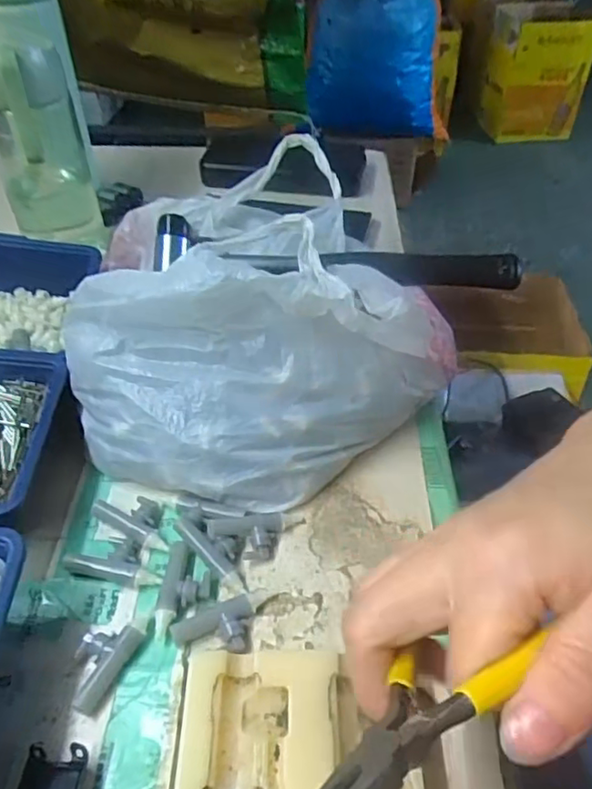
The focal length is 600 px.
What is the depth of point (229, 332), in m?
0.306
